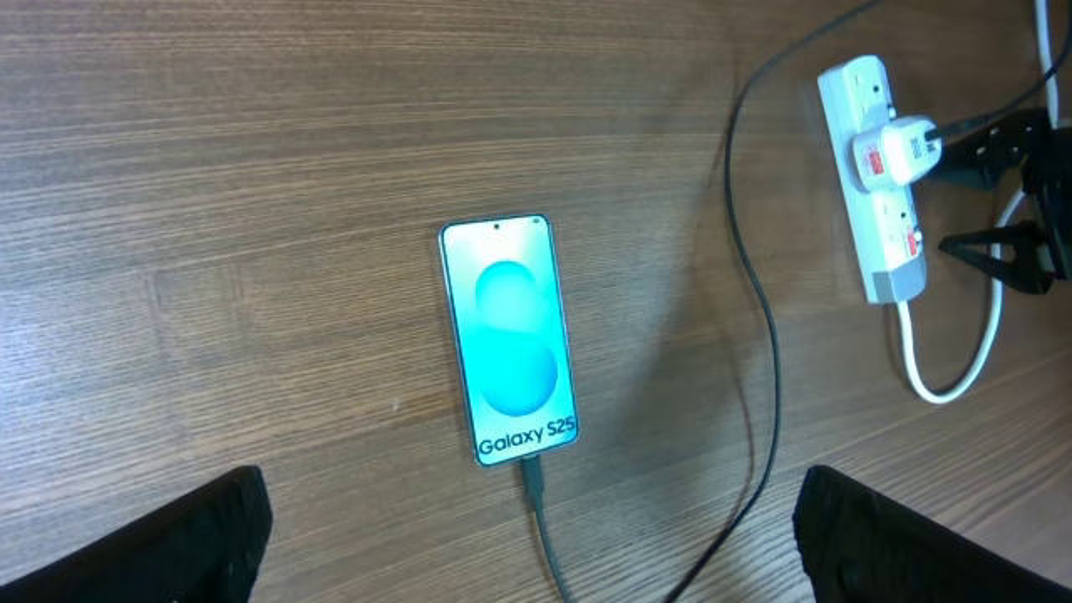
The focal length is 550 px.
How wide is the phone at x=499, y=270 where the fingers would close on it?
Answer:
approximately 6.8 cm
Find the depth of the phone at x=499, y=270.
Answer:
approximately 32.6 cm
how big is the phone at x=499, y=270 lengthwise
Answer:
approximately 14.3 cm
